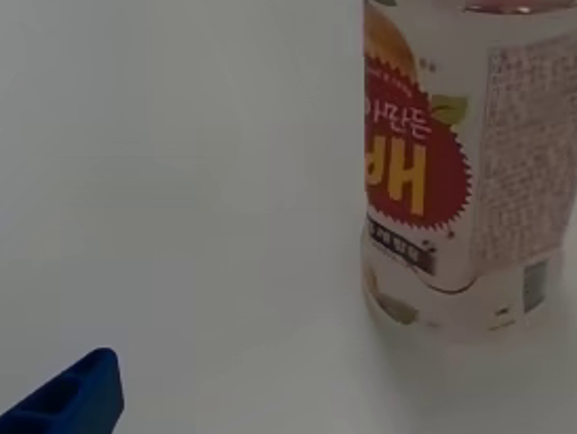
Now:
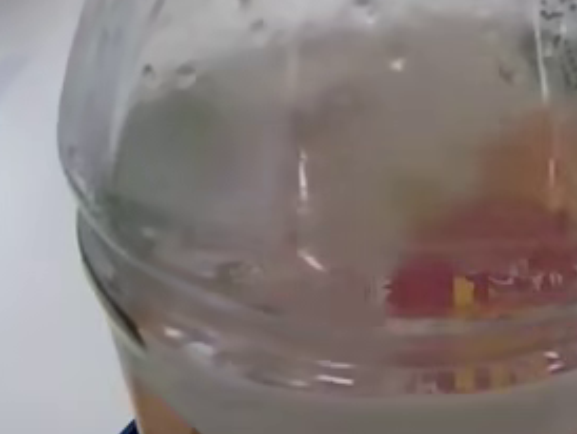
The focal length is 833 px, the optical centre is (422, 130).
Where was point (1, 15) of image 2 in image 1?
out of view
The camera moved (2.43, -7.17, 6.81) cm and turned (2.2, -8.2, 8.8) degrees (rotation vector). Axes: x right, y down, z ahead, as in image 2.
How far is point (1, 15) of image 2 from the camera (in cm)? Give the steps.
In image 1: out of view, so can't triangulate
Estimated depth ≈ 49.4 cm
